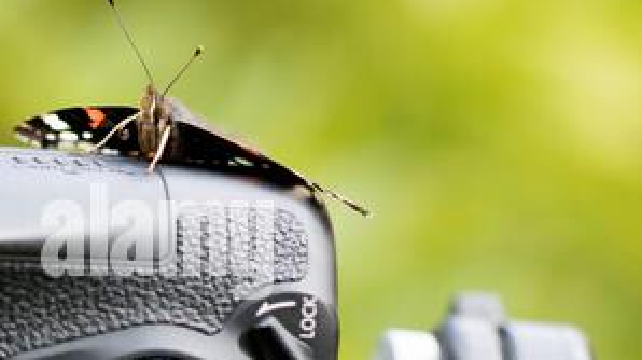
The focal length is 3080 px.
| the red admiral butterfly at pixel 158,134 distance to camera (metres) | 0.60 |
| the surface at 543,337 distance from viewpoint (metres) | 0.67 |
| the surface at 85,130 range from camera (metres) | 0.62 |
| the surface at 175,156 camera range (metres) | 0.60 |
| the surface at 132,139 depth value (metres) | 0.61 |
